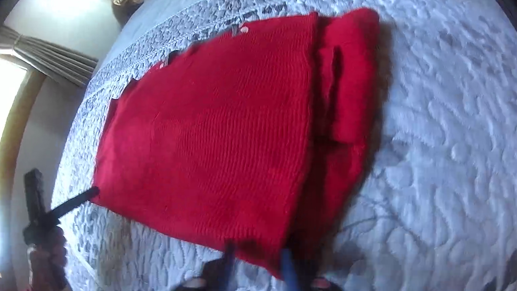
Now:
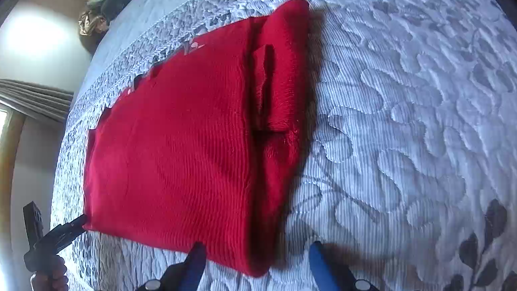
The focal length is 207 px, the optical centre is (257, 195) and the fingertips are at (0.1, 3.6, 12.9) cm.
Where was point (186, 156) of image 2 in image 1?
[225, 145]
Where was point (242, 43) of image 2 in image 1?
[304, 38]
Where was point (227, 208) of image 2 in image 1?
[267, 208]
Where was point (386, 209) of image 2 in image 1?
[435, 244]
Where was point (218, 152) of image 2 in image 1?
[264, 148]
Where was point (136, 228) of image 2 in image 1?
[151, 212]
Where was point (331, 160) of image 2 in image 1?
[391, 185]
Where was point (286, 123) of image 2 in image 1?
[353, 134]
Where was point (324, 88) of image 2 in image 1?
[391, 109]
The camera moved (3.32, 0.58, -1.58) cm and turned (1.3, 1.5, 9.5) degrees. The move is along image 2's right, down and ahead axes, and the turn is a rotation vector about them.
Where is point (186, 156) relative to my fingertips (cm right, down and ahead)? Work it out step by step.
In image 1: (225, 145)
Lens distortion: too large to triangulate
Depth by eye ≈ 19.0 cm
Right of the camera ≈ -6.9 cm
Down from the camera ≈ -3.8 cm
Offset = (right, down, depth) - fingertips = (-6.9, -3.8, 19.0) - (0.1, 3.6, 12.9) = (-7.0, -7.4, 6.1) cm
Would closing now pinch that exact spot? no
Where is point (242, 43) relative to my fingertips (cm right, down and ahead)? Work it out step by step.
In image 1: (304, 38)
Lens distortion: too large to triangulate
Depth by eye ≈ 18.2 cm
Right of the camera ≈ -1.7 cm
Down from the camera ≈ -16.9 cm
Offset = (right, down, depth) - fingertips = (-1.7, -16.9, 18.2) - (0.1, 3.6, 12.9) = (-1.8, -20.5, 5.3) cm
Would closing now pinch that exact spot? no
